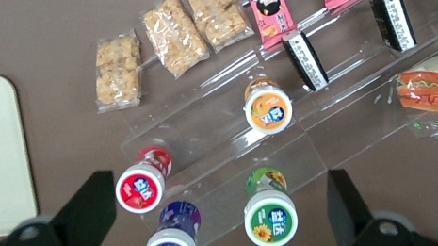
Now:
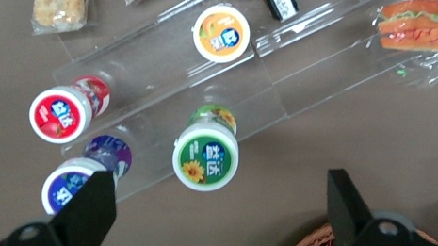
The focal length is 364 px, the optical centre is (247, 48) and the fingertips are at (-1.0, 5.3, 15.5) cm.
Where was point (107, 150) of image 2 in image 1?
[184, 216]
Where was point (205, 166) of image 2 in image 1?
[272, 228]
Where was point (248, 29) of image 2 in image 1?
[290, 105]
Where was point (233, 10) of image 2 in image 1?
[276, 91]
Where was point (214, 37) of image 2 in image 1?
[263, 114]
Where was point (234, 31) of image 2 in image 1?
[279, 108]
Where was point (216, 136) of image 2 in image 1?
[278, 203]
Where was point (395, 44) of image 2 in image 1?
[413, 105]
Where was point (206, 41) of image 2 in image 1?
[257, 119]
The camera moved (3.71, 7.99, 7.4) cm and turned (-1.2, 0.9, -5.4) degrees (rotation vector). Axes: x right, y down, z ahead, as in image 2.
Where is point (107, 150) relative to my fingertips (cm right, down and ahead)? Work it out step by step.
In image 1: (184, 216)
Lens distortion: small
Without the rotation = (184, 216) rotated by (1.2, -0.9, 5.4) degrees = (164, 200)
Disparity in x = 164 - 107 = 57 px
Pixels from centre = 164 - 247 = -83 px
Depth = (focal length * move right - pixels from centre * move ahead) / disparity = (364 * 3.71 - (-83) * 7.4) / 57 = (1350.44 - (-614.2)) / 57 = 1964.64 / 57 = 34.5 cm
Right of the camera = (x - centre x) * depth / focal length = (107 - 247) * 34.5 / 364 = -13.3 cm
Down from the camera = (y - centre y) * depth / focal length = (150 - 48) * 34.5 / 364 = 9.7 cm
Offset = (right, down, depth) - fingertips = (-13.3, 9.7, 34.5) - (-1.0, 5.3, 15.5) = (-12.3, 4.4, 19.0) cm
Between the fingers? no
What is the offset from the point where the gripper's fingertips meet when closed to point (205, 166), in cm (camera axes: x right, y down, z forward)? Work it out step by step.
In image 1: (272, 228)
Lens distortion: small
Without the rotation = (272, 228) rotated by (1.2, -0.9, 5.4) degrees = (250, 220)
Disparity in y = 220 - 166 = 54 px
Pixels from centre = 220 - 48 = 172 px
Depth = (focal length * move down - pixels from centre * move ahead) / disparity = (364 * 7.99 - 172 * 7.4) / 54 = (2908.36 - 1272.8) / 54 = 1635.56 / 54 = 30.3 cm
Right of the camera = (x - centre x) * depth / focal length = (205 - 247) * 30.3 / 364 = -3.5 cm
Down from the camera = (y - centre y) * depth / focal length = (166 - 48) * 30.3 / 364 = 9.8 cm
Offset = (right, down, depth) - fingertips = (-3.5, 9.8, 30.3) - (-1.0, 5.3, 15.5) = (-2.5, 4.5, 14.8) cm
Between the fingers? no
